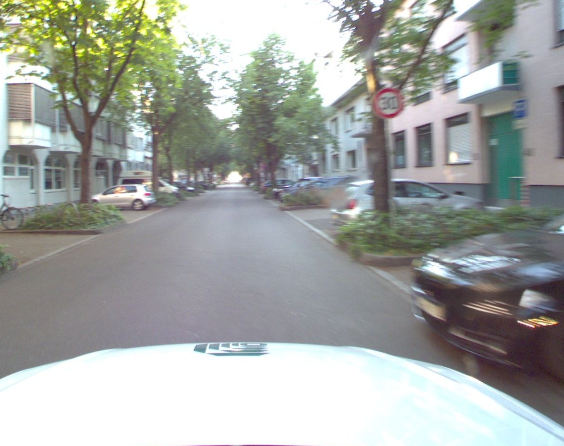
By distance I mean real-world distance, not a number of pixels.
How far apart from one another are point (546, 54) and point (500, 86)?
145 centimetres

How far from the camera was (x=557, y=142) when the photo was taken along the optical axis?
13.3m

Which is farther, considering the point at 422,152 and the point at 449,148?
the point at 422,152

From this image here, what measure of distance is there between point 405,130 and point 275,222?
11.7 m

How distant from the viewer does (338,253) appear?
31.3 feet

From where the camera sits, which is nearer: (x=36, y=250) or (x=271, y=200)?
(x=36, y=250)

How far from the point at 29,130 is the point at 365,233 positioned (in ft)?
59.7

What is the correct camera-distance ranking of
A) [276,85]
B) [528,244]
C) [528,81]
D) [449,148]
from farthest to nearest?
[276,85] > [449,148] > [528,81] > [528,244]

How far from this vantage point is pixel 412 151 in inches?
918

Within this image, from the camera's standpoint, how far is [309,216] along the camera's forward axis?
730 inches

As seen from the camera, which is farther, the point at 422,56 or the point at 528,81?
the point at 528,81

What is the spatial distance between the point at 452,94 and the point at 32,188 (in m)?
20.9

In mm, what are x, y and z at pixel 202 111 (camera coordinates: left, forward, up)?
(6248, 33223, 8493)

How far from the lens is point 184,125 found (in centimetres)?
3280

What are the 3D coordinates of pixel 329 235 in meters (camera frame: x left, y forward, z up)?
(-1.15, 12.20, -0.28)

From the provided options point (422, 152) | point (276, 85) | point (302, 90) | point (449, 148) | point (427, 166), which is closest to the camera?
point (449, 148)

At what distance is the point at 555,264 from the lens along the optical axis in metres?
3.73

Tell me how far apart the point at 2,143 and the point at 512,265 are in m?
21.7

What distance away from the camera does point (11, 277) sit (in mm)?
7453

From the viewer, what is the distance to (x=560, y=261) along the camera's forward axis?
147 inches

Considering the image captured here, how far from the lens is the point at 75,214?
14.2 m

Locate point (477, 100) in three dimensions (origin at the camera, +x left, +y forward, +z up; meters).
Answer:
(-6.81, 16.59, 4.35)

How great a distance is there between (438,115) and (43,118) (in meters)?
18.8
